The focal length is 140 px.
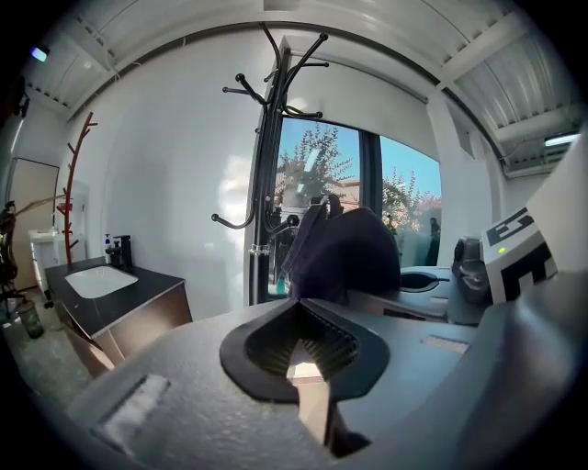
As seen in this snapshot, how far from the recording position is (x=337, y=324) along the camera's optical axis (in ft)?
0.215

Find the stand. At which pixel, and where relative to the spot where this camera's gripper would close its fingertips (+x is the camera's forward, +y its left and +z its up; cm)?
(267, 184), offset (18.9, 6.9, 16.2)

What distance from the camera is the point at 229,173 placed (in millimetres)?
528

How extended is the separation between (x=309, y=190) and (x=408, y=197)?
0.829m

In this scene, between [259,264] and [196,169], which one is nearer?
[259,264]

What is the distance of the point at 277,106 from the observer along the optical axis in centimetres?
28.2

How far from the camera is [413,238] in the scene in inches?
38.97

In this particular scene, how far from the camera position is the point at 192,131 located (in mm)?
495

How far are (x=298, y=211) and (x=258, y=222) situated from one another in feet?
1.836

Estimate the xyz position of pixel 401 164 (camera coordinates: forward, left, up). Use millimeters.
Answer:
(871, -843, 543)

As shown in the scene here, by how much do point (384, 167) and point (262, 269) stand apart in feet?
3.520

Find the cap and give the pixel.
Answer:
(340,258)

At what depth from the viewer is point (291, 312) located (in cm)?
9.3

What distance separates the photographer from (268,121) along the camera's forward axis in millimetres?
290

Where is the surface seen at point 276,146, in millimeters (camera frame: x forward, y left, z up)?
(312, 48, 218)

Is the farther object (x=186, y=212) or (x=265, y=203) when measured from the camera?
(x=186, y=212)

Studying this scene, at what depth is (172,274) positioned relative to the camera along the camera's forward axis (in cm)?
52.4

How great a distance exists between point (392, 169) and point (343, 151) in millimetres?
415

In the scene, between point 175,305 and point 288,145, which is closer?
point 175,305
